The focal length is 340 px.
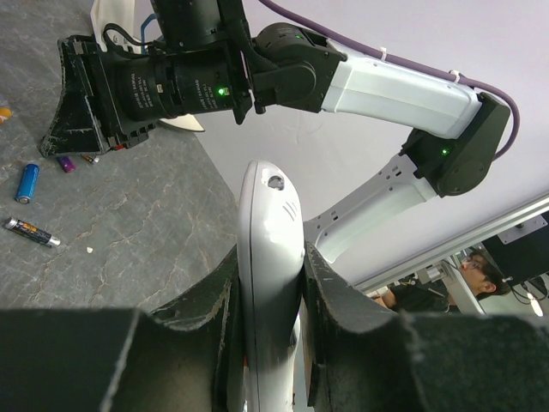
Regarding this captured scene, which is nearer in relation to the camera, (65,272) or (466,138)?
(65,272)

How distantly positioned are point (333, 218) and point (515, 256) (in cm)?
71.2

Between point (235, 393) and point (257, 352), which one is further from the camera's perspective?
point (257, 352)

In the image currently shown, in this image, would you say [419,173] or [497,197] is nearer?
[419,173]

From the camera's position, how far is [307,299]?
0.336 feet

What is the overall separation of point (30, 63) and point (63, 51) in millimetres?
161

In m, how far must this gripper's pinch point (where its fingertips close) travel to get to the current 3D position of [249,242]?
0.05

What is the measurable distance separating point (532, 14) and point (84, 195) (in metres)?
0.86

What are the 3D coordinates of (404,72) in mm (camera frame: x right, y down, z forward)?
(124, -133, 332)

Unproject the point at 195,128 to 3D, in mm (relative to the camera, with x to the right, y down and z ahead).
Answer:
(-181, -167, 717)

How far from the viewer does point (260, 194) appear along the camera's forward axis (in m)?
0.11

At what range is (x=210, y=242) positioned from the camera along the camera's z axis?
569 millimetres

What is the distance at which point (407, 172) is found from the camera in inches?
17.08

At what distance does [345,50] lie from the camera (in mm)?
312

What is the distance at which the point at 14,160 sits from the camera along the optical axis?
30.5 centimetres

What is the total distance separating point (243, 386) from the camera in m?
0.12

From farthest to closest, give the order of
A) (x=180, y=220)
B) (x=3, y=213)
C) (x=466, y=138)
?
(x=180, y=220)
(x=466, y=138)
(x=3, y=213)

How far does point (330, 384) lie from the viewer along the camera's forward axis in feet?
0.21

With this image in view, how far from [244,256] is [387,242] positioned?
0.79 meters

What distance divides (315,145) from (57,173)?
550 mm

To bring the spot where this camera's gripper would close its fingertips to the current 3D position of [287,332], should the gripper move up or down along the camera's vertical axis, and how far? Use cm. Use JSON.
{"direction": "down", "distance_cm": 2.4}

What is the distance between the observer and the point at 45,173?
0.33 m

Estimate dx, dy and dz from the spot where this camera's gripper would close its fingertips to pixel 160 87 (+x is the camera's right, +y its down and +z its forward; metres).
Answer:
(-0.101, -0.124, 0.142)

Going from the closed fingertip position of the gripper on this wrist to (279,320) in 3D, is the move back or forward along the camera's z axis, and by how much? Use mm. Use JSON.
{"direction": "back", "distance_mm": 36}

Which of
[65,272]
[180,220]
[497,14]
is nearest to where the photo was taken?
[65,272]

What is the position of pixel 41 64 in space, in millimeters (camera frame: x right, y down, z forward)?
(-291, -173, 406)

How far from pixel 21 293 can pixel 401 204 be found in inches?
16.33
